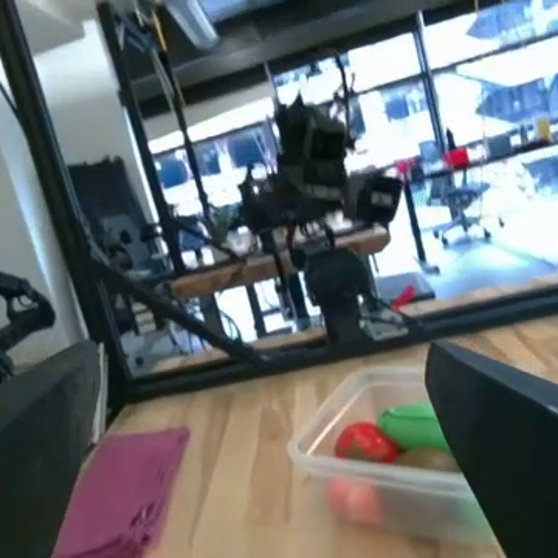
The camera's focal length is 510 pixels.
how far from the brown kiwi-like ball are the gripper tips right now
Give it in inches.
13.8
